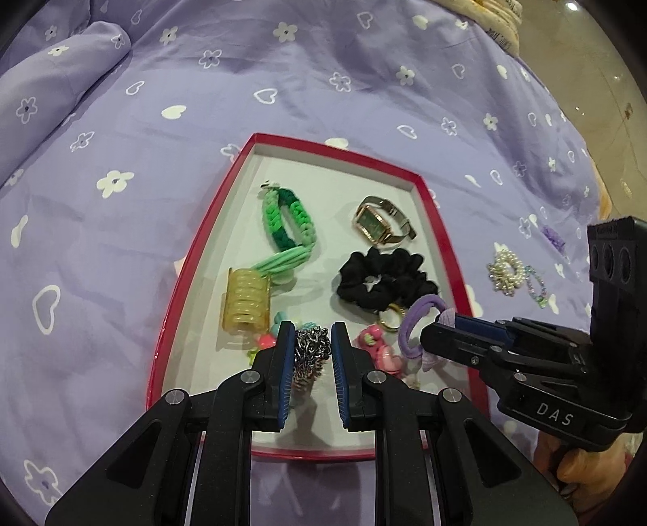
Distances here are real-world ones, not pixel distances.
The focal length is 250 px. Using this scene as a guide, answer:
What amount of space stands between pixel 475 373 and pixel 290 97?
41.7 centimetres

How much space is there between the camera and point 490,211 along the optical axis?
0.328m

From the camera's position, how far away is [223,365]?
0.138m

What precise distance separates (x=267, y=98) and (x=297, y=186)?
0.640ft

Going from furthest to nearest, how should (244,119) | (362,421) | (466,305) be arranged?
(244,119)
(466,305)
(362,421)

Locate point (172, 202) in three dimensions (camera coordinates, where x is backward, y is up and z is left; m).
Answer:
(-0.195, 0.058, 0.126)

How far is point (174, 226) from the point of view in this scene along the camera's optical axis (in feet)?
0.599

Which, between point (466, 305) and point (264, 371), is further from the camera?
point (466, 305)

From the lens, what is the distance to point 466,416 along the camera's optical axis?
54 millimetres

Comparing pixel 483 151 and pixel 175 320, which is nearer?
pixel 175 320

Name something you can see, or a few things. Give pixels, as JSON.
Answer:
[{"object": "bunched silver chain", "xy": [310, 356]}]

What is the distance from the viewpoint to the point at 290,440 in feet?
0.397

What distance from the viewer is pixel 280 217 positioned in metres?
0.207

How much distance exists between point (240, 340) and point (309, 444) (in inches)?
3.09

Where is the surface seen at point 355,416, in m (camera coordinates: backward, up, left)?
(-0.066, -0.046, -0.013)

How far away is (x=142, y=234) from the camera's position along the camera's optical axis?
170mm

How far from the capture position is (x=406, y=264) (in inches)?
7.77

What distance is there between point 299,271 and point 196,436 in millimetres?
142
